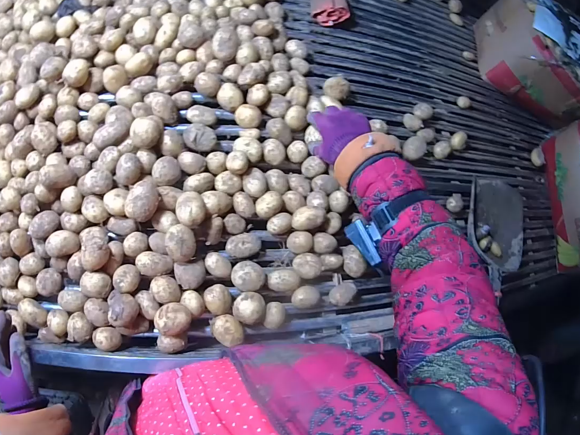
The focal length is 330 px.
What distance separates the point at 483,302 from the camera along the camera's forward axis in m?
0.261

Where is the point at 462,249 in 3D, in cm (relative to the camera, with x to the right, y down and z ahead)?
(19.3, 3.6, 32.7)

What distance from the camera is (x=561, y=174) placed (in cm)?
70.0

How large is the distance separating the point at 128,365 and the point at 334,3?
79.2 centimetres

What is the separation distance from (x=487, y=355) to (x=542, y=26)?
0.882m

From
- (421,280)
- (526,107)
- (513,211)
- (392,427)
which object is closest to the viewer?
(392,427)

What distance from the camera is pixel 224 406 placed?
24.1cm

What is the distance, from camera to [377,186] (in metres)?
0.412

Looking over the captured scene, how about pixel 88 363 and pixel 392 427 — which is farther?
pixel 88 363

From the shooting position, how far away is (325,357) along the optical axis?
255mm

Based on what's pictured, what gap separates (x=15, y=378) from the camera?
0.244 metres

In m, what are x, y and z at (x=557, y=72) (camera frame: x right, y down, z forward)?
(0.724, -0.372, 0.585)

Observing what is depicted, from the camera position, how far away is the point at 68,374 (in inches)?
35.72

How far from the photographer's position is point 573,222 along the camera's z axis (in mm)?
650

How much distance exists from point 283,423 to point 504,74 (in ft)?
3.233

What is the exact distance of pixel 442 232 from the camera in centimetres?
35.1

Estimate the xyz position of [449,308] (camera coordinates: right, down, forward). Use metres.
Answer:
(0.150, 0.086, 0.273)

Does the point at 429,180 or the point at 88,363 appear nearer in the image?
the point at 88,363

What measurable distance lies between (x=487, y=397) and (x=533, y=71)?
887 millimetres

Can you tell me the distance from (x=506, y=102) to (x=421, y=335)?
909 mm

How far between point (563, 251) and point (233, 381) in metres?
0.970

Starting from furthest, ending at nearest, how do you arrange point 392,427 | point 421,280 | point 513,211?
point 513,211
point 421,280
point 392,427
